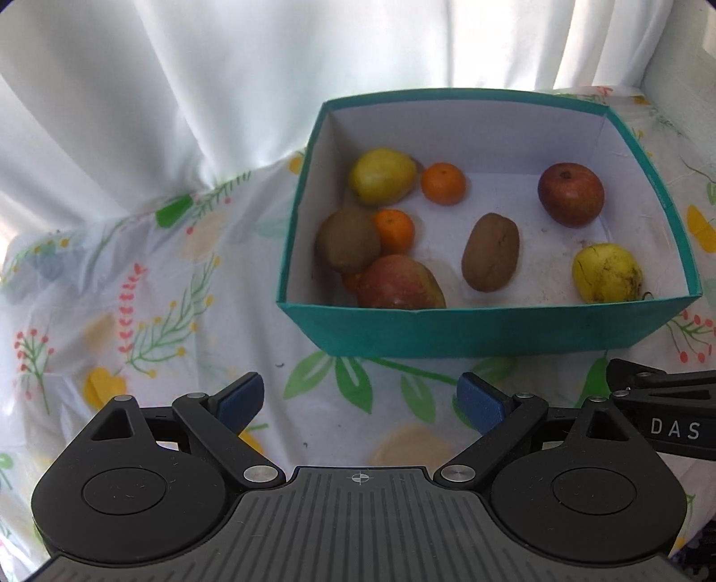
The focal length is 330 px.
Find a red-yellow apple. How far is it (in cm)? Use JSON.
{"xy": [398, 284], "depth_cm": 22.0}
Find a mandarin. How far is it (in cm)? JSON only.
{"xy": [394, 231], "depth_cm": 28.0}
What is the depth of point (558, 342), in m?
0.206
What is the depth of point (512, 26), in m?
0.273
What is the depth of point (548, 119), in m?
0.248
